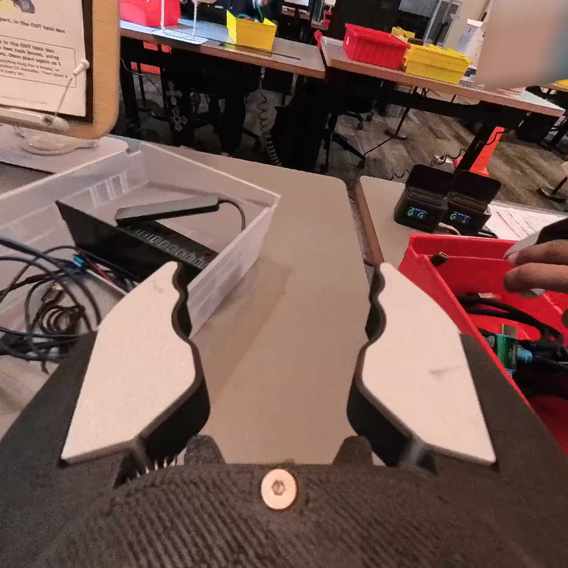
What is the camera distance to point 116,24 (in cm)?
38.1

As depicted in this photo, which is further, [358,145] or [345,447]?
[358,145]

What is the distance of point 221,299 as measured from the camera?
0.35 metres

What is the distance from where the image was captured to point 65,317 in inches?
11.92

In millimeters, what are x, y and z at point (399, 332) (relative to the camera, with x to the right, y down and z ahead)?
(34, 14, 89)

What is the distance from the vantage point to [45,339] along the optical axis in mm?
270

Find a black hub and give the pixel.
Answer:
(168, 243)

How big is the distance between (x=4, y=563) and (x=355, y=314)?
1.228 ft

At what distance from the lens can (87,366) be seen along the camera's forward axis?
0.08 m

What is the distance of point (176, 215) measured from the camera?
349 millimetres

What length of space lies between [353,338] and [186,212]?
0.25 m

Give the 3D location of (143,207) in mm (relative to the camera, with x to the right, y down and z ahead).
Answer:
(-166, -91, 350)

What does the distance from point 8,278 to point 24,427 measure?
0.34 meters

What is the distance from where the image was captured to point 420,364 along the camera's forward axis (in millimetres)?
79

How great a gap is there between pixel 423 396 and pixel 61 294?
0.37 m

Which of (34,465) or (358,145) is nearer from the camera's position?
(34,465)

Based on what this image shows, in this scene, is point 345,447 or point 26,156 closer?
point 345,447

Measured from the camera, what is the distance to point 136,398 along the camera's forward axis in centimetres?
6.8
